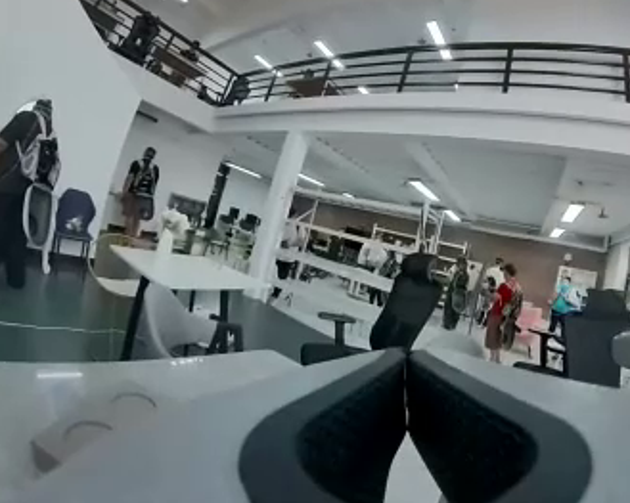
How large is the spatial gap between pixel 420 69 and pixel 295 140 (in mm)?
1992

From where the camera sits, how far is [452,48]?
8.925ft

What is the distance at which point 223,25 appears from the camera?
6622 millimetres

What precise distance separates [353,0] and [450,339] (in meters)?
5.682

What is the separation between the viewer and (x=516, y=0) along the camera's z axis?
2365mm

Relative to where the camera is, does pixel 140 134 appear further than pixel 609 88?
Yes

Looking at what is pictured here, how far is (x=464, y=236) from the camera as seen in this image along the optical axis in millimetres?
5741

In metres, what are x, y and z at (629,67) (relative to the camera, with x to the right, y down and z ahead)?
(3.091, -1.845, 1.411)

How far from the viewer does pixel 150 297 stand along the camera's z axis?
1014 millimetres

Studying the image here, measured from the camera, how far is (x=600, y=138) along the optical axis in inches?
62.78

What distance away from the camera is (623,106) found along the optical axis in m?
1.401

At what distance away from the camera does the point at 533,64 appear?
2.159 m

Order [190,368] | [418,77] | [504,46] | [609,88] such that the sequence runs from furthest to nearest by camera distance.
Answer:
1. [418,77]
2. [504,46]
3. [609,88]
4. [190,368]

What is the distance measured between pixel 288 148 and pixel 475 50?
284.3cm

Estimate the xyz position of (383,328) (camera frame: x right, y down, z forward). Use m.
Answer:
(0.419, 0.497, 1.801)

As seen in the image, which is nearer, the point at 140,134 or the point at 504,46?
the point at 504,46

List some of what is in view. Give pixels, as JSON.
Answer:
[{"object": "box", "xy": [79, 433]}]

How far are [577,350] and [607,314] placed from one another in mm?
311
